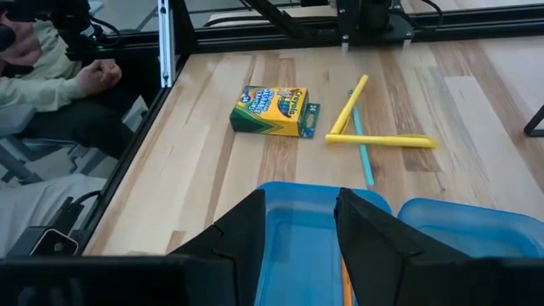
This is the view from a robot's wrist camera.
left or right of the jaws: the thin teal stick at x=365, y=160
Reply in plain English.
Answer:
With the gripper as reference, the thin teal stick at x=365, y=160 sits to the right.
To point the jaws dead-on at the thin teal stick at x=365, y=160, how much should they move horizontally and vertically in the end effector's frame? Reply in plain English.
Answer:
The sideways and vertical offset from the gripper's axis to the thin teal stick at x=365, y=160 is 4.0 in to the right and 2.8 in down.
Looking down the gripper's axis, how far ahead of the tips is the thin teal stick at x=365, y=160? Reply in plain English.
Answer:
Counting only the direction the gripper points, the thin teal stick at x=365, y=160 is ahead of the jaw tips by 8.7 in.
